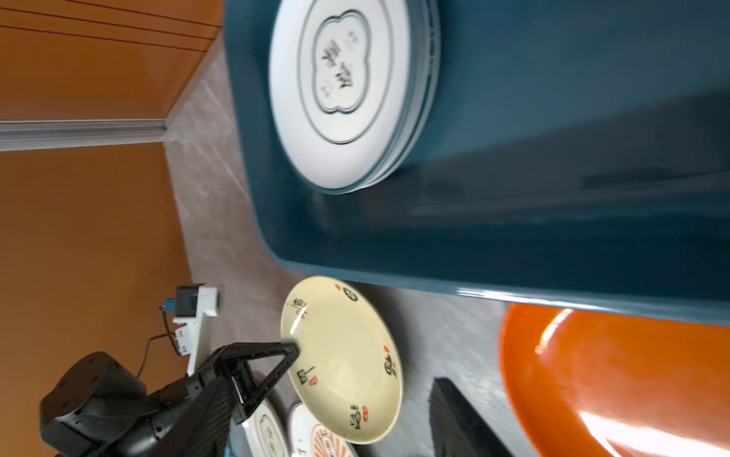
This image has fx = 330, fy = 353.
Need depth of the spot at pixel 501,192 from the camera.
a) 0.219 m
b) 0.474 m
a)
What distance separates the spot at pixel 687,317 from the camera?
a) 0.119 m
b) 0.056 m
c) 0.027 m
a)
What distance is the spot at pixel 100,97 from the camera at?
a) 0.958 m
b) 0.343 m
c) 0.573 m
c)
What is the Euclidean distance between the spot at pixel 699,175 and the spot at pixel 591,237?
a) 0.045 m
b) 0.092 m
a)
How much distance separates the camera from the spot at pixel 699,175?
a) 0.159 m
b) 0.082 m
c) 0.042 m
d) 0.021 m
a)
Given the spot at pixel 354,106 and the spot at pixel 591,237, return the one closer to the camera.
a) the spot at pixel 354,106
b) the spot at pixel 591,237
b)
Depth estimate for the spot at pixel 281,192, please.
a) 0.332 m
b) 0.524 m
a)
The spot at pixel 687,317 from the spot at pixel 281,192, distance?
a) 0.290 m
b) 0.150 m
a)
